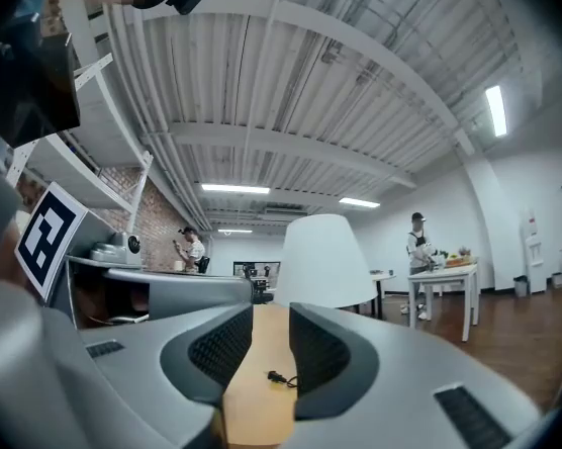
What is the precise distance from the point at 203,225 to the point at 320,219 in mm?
4751

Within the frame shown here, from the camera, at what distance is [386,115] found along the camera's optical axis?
1.623m

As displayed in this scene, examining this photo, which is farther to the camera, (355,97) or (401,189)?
(401,189)

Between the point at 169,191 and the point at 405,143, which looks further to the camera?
the point at 169,191

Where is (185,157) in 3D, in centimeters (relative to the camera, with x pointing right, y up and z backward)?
(-166.2, 118.6, -226.2)

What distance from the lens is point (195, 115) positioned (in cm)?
158.9

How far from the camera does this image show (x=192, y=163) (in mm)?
2446

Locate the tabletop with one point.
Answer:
[255,413]

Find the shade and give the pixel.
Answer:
(326,261)

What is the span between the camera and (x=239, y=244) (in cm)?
486.0

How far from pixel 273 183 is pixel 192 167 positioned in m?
1.716

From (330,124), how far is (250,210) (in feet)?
10.749

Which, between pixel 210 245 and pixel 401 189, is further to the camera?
pixel 210 245

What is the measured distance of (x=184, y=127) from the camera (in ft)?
5.226

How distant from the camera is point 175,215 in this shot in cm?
292.8

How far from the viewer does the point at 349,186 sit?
351.9 cm

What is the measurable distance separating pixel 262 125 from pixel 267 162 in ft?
2.601

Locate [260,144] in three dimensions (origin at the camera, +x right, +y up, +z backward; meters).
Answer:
(-0.269, 1.073, -1.878)

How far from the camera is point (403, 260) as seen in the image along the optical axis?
10.150ft
